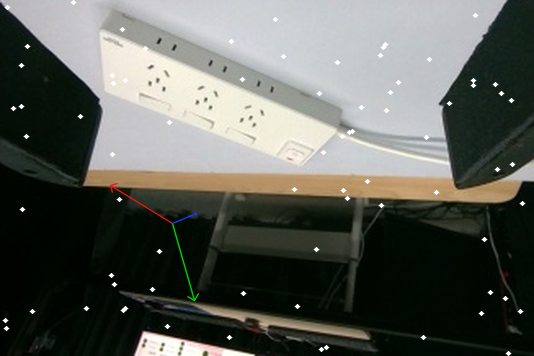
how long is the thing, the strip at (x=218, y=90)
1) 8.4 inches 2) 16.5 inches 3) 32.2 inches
1
